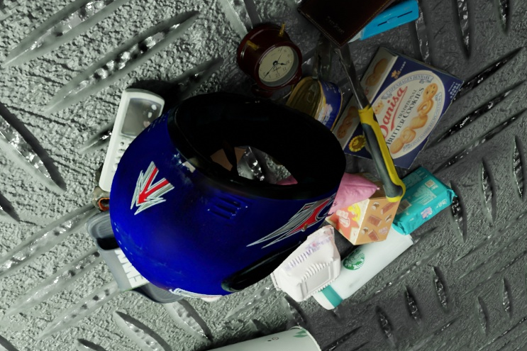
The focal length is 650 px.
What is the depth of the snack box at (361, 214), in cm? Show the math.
Edge pixels: (338, 232), (401, 197)
Actual size across the line of sight ≈ 12.9 cm
Size in the image = √((401 - 338)² + (232 - 197)²) = 72 px
Distance from the camera = focal length · actual size / size in the image = 650 · 12.9 / 72 = 116.5 cm
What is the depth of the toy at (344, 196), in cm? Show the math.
Edge pixels: (278, 184), (370, 180)
Actual size across the line of sight ≈ 14.7 cm
Size in the image = √((370 - 278)² + (184 - 180)²) = 92 px
Distance from the camera = focal length · actual size / size in the image = 650 · 14.7 / 92 = 103.9 cm
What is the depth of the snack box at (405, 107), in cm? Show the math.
Edge pixels: (410, 57), (363, 157)
Actual size across the line of sight ≈ 18.7 cm
Size in the image = √((410 - 363)² + (157 - 57)²) = 110 px
Distance from the camera = focal length · actual size / size in the image = 650 · 18.7 / 110 = 110.5 cm
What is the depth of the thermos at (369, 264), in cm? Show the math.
Edge pixels: (317, 302), (400, 233)
Actual size across the line of sight ≈ 21.5 cm
Size in the image = √((400 - 317)² + (302 - 233)²) = 108 px
Distance from the camera = focal length · actual size / size in the image = 650 · 21.5 / 108 = 129.4 cm
